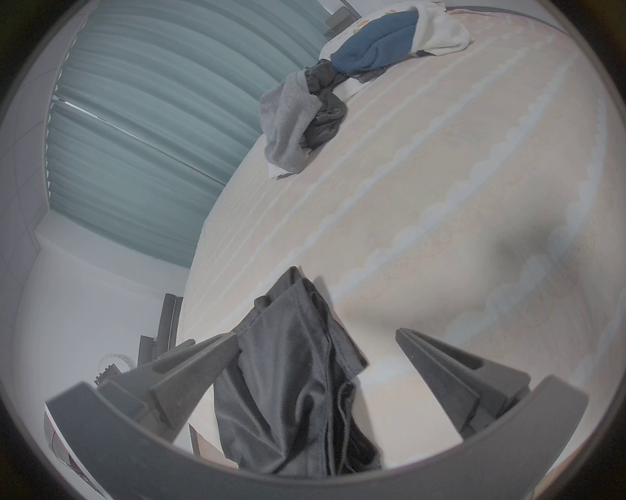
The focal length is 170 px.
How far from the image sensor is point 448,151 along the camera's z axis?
111 mm

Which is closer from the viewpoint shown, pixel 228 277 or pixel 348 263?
pixel 348 263

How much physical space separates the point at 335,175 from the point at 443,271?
174 mm

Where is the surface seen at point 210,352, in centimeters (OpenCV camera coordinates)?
(-4.6, 4.6, 6.2)

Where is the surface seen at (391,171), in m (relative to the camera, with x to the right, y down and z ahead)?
(0.079, -0.080, 0.152)

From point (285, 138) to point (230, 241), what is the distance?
1.099 ft

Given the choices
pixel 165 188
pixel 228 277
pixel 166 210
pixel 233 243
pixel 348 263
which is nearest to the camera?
pixel 348 263

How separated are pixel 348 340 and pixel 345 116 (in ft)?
1.149

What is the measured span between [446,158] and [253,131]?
150.7cm

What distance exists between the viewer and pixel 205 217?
165.5cm

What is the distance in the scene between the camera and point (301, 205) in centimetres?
24.8

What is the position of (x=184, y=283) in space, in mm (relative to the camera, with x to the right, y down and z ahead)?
(-1877, 480, 2094)

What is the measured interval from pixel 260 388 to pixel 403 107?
0.374m

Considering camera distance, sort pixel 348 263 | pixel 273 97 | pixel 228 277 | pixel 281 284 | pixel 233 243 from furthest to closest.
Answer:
1. pixel 233 243
2. pixel 228 277
3. pixel 273 97
4. pixel 281 284
5. pixel 348 263

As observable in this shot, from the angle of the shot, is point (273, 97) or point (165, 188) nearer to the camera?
point (273, 97)

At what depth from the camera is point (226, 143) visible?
1175 millimetres

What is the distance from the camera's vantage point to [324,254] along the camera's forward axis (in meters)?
0.180

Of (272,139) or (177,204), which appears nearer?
(272,139)

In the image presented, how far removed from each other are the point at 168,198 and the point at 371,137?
1.969 m

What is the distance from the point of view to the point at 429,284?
99mm

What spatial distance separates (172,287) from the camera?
194.2 cm

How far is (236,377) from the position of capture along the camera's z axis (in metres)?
0.183

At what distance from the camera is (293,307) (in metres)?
0.149
